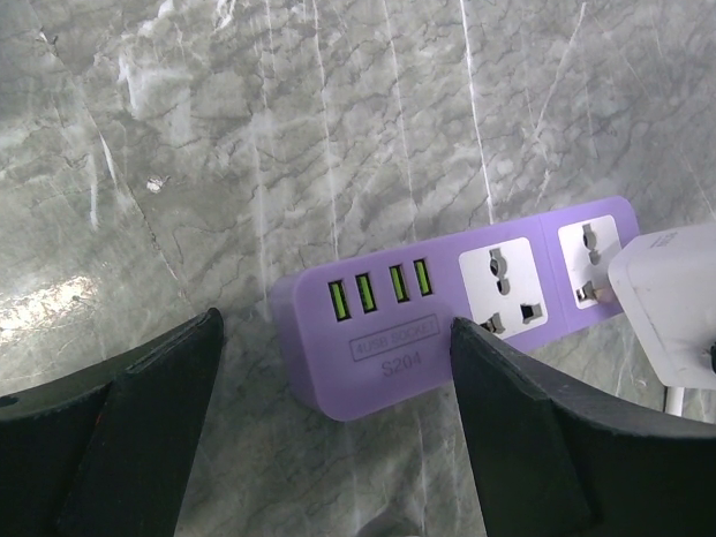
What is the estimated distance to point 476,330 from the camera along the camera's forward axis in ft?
0.42

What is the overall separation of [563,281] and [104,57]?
184mm

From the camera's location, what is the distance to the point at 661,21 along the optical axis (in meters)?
0.27

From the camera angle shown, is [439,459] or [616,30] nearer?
[439,459]

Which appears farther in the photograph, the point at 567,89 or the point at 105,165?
the point at 567,89

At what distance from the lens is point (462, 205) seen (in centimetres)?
20.0

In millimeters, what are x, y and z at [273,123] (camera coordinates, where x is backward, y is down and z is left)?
(-170, -55, 32)

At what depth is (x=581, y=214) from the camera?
0.18 metres

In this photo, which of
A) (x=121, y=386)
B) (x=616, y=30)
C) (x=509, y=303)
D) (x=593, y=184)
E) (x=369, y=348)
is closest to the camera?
(x=121, y=386)

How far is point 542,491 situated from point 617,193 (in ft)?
0.69

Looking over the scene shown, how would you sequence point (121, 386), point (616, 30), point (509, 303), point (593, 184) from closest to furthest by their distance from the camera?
point (121, 386), point (509, 303), point (593, 184), point (616, 30)

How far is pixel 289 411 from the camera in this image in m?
0.16

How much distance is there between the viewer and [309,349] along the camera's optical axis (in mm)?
134

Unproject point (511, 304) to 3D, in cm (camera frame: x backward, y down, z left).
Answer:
(-16.5, 1.3, -5.6)

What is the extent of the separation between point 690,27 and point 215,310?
333 mm

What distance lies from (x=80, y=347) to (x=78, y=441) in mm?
77

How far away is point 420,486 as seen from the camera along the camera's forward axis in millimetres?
176

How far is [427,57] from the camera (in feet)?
0.66

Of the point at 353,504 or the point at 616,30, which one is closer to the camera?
the point at 353,504

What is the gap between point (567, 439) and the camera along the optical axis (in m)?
0.07

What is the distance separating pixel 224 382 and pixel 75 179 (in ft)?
0.27

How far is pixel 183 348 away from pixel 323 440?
7.1 cm

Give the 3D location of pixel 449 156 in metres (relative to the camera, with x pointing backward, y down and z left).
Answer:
(-0.200, -0.050, -0.040)
